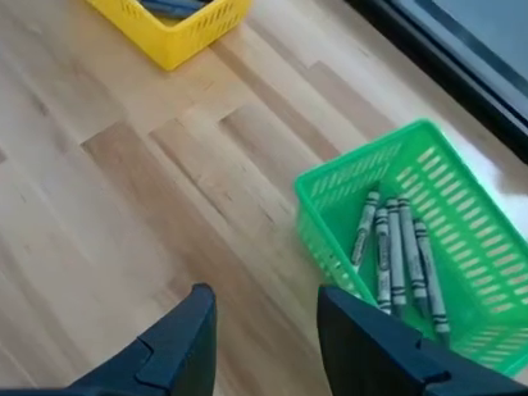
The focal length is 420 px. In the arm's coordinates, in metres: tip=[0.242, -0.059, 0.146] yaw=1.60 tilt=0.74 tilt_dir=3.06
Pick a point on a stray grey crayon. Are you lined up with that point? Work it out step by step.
Stray grey crayon: at (372, 200)
Where the gripper would land, going straight down: (225, 356)
Gap right in the picture ~ 0.104 m
Gap up in the picture ~ 0.108 m
Picture right, in the arm's axes = (cos(yaw), sin(yaw)) = (cos(1.60), sin(1.60)) = (-0.029, 1.000)
Picture up, in the arm's axes = (-sin(yaw), cos(yaw)) = (-1.000, -0.029)
Move = gap right * picture right + gap up * picture up = 0.104 * (-0.029, 1.000) + 0.108 * (-1.000, -0.029) = (-0.111, 0.101) m
New position = tip + move = (0.242, -0.059) + (-0.111, 0.101) = (0.131, 0.042) m
Distance to move = sqrt((-0.111)**2 + 0.101**2) = 0.150 m
Lined up (within 0.02 m)? 0.150 >= 0.02, so no
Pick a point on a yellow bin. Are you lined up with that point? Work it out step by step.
Yellow bin: at (169, 42)
Where the gripper would land, going straight down: (225, 356)
Gap right in the picture ~ -0.044 m
Gap up in the picture ~ 0.200 m
Picture right, in the arm's axes = (cos(yaw), sin(yaw)) = (cos(1.60), sin(1.60)) = (-0.029, 1.000)
Picture up, in the arm's axes = (-sin(yaw), cos(yaw)) = (-1.000, -0.029)
Move = gap right * picture right + gap up * picture up = -0.044 * (-0.029, 1.000) + 0.200 * (-1.000, -0.029) = (-0.199, -0.050) m
New position = tip + move = (0.242, -0.059) + (-0.199, -0.050) = (0.043, -0.109) m
Distance to move = sqrt((-0.199)**2 + (-0.050)**2) = 0.205 m
Lined up (within 0.02 m)? 0.205 >= 0.02, so no
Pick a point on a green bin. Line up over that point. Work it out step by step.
Green bin: at (511, 306)
Where the gripper would land, going straight down: (225, 356)
Gap right in the picture ~ 0.186 m
Gap up in the picture ~ 0.031 m
Picture right, in the arm's axes = (cos(yaw), sin(yaw)) = (cos(1.60), sin(1.60)) = (-0.029, 1.000)
Picture up, in the arm's axes = (-sin(yaw), cos(yaw)) = (-1.000, -0.029)
Move = gap right * picture right + gap up * picture up = 0.186 * (-0.029, 1.000) + 0.031 * (-1.000, -0.029) = (-0.036, 0.185) m
New position = tip + move = (0.242, -0.059) + (-0.036, 0.185) = (0.206, 0.126) m
Distance to move = sqrt((-0.036)**2 + 0.185**2) = 0.188 m
Lined up already (within 0.02 m)? 0.188 >= 0.02, so no
